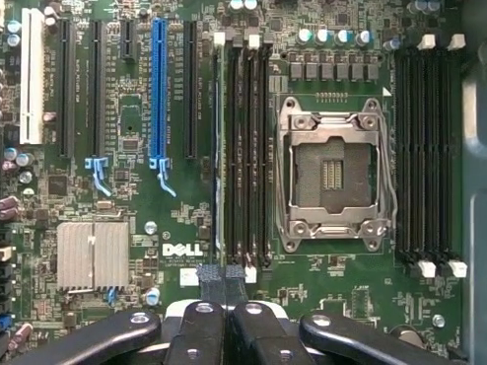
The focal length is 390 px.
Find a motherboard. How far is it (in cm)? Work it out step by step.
Position in the image: (251, 58)
Opposite edges: (6, 148), (458, 148)
Apparent span = 458 - 6 = 452 px
Real span: about 30.7 cm
Depth = focal length * real span / apparent span = 390 * 30.7 / 452 = 26.5 cm
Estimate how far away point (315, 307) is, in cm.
26.3
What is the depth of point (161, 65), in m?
0.258
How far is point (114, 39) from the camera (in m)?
0.263
